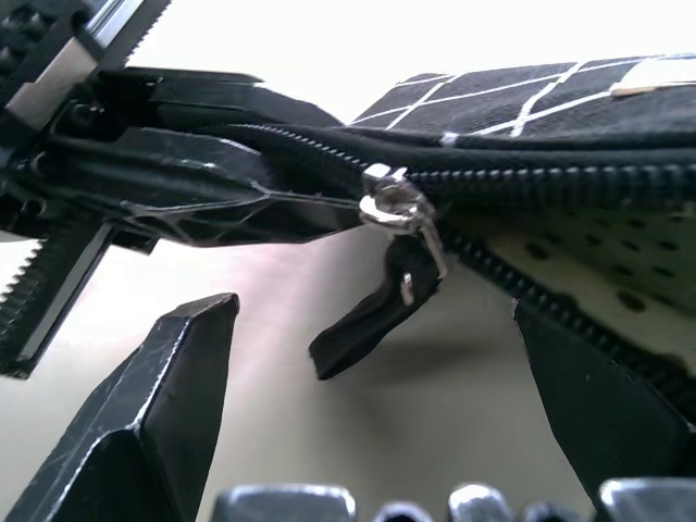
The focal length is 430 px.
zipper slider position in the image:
(392, 200)
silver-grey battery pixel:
not in view
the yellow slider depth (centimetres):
not in view
